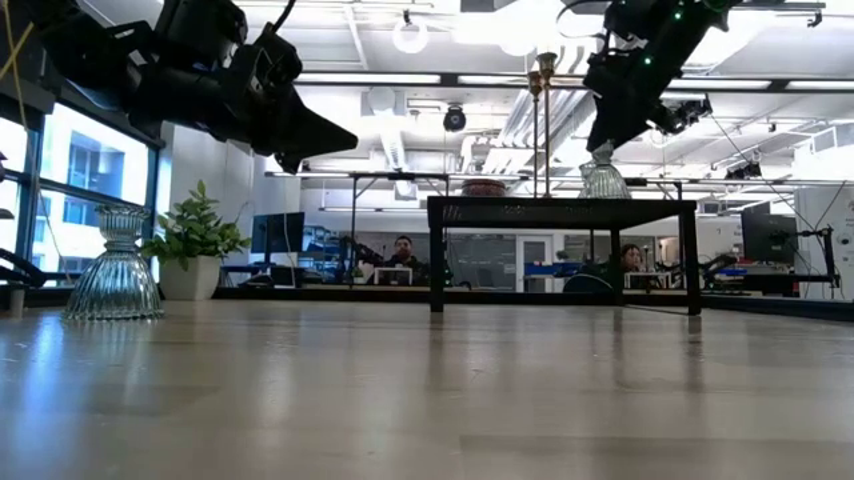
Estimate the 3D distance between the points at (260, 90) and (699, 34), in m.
0.53
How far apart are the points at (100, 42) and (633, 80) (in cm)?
60.1
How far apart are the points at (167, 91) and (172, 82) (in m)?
0.01
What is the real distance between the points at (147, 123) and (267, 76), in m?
0.13
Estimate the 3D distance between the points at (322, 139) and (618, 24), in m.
0.47
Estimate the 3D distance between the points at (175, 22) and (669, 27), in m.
0.57
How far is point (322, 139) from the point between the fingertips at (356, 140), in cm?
3.5
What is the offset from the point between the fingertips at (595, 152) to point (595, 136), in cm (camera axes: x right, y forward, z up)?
-1.1, -2.9, 1.7
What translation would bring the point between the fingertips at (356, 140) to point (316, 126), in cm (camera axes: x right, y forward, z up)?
-3.7, -1.3, 1.1
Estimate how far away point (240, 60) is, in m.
0.35
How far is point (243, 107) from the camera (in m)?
0.34
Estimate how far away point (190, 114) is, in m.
0.42
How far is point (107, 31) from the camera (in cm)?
39.0
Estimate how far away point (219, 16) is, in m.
0.43
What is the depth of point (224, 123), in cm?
41.6
